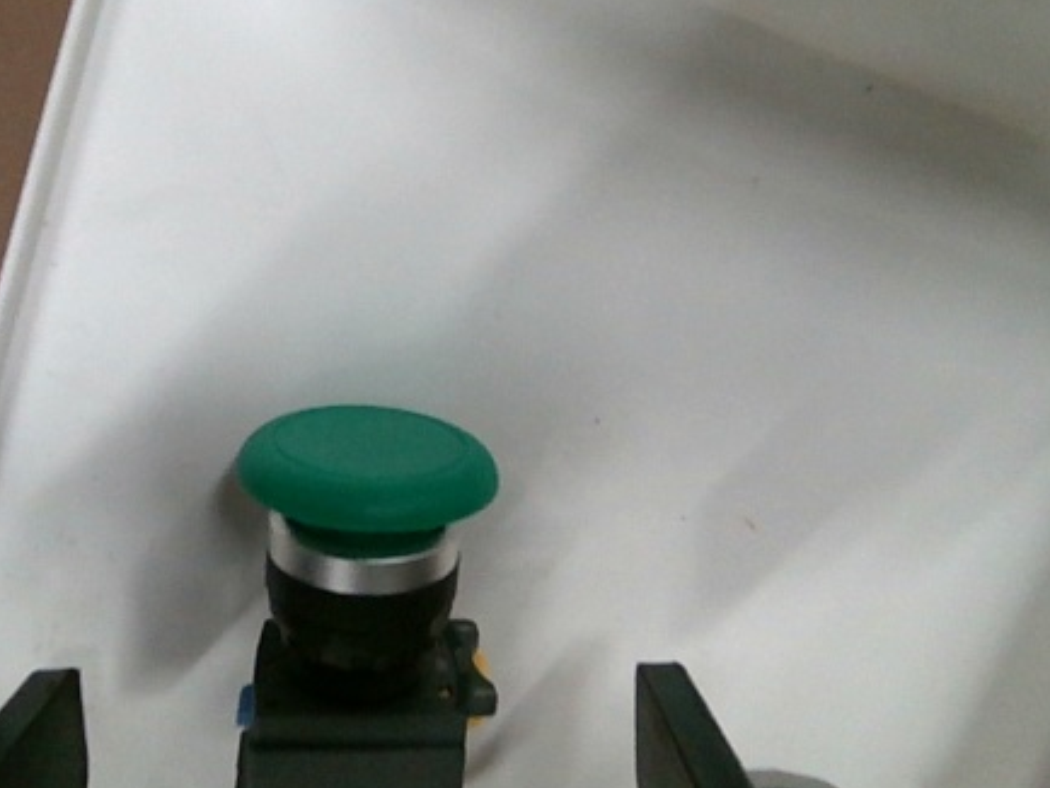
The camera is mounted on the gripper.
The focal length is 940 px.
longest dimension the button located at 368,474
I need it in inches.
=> 1.6 in.
